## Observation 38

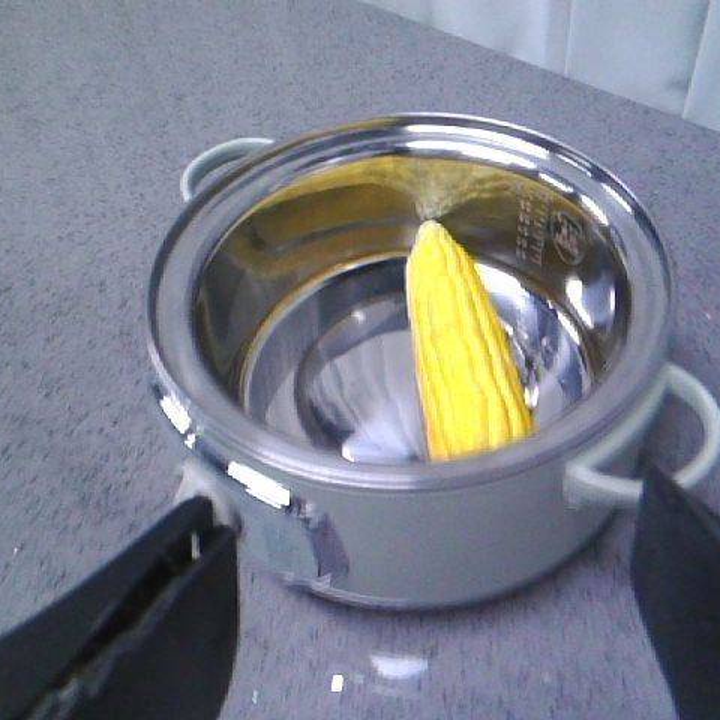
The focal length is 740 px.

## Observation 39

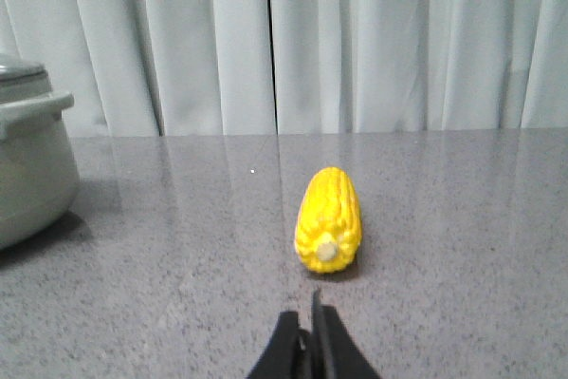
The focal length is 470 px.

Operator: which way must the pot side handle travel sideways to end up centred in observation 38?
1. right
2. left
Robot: 2
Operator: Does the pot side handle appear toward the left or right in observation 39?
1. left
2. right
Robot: 1
